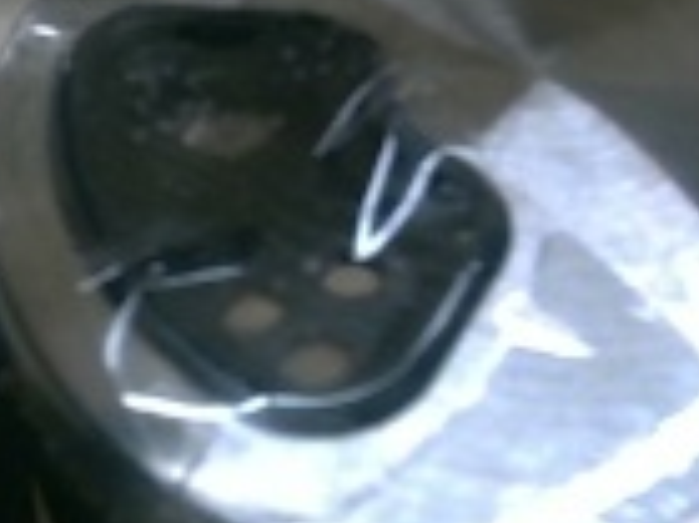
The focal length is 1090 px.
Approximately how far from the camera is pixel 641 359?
2.47 inches

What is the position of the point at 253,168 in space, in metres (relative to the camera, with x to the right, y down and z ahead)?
(-0.006, -0.006, 0.070)

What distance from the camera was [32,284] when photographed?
6.5 cm

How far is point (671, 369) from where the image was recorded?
62 millimetres

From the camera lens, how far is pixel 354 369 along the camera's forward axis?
0.062 m

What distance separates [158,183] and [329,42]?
17 millimetres

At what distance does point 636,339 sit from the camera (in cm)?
6.4

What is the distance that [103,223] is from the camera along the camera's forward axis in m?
0.068

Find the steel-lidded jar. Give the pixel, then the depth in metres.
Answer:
[560,279], 0.066 metres

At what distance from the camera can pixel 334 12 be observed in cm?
7.9

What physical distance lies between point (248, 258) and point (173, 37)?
20 millimetres

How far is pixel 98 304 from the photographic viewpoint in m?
0.064

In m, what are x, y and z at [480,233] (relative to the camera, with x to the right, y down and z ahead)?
(0.008, -0.002, 0.068)

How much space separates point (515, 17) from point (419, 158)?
1.6 centimetres
